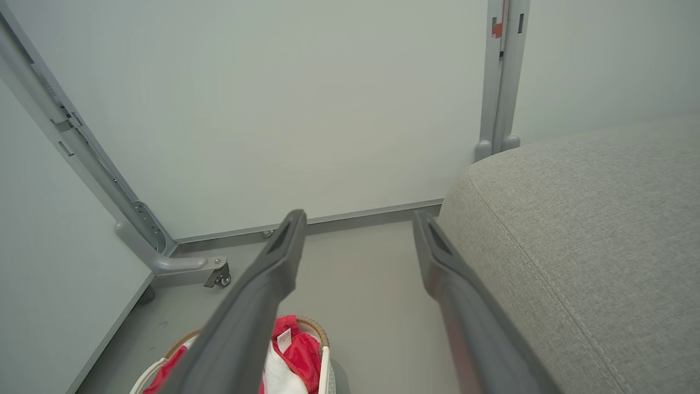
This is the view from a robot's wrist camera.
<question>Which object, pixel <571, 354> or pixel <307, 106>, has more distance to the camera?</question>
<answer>pixel <307, 106></answer>
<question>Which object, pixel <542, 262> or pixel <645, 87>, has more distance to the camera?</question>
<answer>pixel <645, 87></answer>
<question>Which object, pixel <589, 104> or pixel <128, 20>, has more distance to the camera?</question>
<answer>pixel <589, 104></answer>
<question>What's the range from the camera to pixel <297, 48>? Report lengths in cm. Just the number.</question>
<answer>55.4</answer>
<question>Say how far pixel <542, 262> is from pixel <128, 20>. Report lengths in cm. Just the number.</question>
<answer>79.4</answer>
